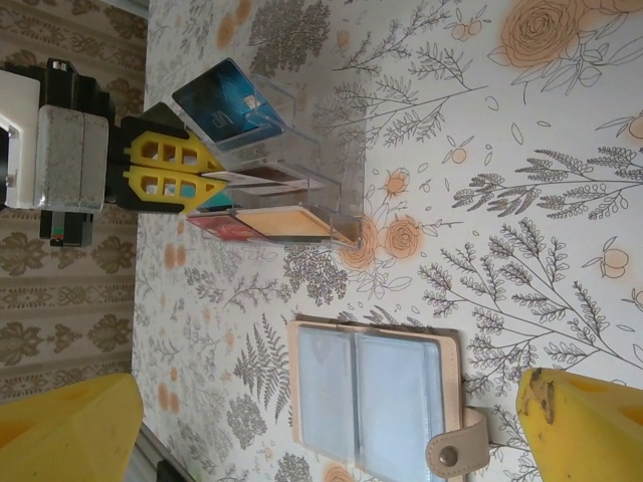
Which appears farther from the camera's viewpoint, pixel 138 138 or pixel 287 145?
pixel 287 145

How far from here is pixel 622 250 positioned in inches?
6.99

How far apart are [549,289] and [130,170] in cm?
23.6

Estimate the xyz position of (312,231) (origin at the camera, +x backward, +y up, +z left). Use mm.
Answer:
(-295, 7, 9)

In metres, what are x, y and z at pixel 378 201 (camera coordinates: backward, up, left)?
(-0.283, 0.028, -0.039)

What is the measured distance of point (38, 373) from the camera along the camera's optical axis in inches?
24.78

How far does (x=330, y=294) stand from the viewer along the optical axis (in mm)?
317

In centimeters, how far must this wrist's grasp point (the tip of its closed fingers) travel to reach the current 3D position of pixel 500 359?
15.9

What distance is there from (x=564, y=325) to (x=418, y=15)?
0.702 ft

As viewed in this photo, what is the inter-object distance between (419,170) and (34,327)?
66.9cm

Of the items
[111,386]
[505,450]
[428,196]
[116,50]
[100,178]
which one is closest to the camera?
[111,386]

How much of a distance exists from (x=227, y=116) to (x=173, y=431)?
45.9 cm

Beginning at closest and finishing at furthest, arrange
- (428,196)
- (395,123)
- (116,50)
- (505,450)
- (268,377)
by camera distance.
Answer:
(505,450)
(428,196)
(395,123)
(268,377)
(116,50)

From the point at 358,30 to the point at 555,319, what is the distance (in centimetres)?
24.7

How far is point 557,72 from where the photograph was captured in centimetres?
20.0

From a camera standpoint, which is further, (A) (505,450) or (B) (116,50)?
(B) (116,50)

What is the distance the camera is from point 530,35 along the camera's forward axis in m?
0.21

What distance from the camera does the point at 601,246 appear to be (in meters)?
0.18

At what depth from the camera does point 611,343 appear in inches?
7.07

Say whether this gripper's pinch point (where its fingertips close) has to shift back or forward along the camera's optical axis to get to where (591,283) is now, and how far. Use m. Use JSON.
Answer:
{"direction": "forward", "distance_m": 0.093}

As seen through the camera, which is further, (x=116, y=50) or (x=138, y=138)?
(x=116, y=50)

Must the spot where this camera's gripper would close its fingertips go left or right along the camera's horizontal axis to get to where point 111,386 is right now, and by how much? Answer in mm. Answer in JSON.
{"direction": "left", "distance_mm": 47}

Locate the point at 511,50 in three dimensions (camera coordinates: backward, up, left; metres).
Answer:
(-0.216, 0.106, -0.105)

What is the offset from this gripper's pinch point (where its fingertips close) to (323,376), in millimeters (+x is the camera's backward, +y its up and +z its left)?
(-209, -69, 2)

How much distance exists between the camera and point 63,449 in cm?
6.8

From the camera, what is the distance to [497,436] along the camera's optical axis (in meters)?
0.21

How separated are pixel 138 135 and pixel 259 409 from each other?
0.28m
